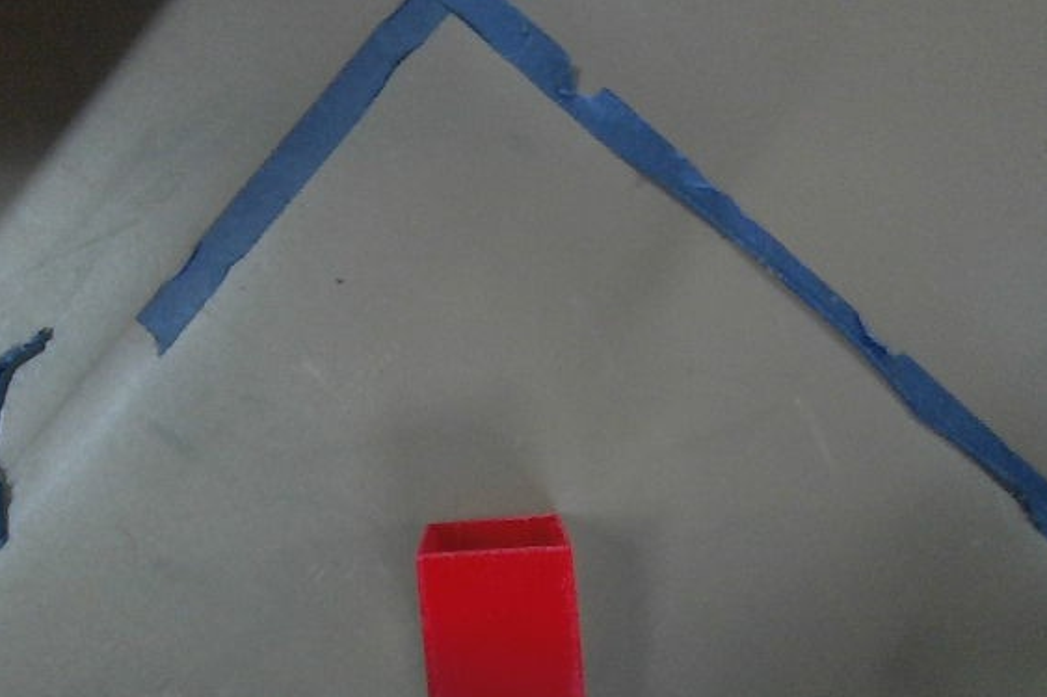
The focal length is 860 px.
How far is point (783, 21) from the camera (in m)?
0.188
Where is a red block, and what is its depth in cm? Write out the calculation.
Pixel: (499, 608)
Edges: (428, 671), (580, 656)
Apparent span = √((580 − 428)² + (671 − 656)²) = 153 px
Real span ≈ 3.0 cm
Depth = focal length × real span / apparent span = 860 × 3.0 / 153 = 16.9 cm
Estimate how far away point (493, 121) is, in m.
0.191
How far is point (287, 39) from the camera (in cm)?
19.1
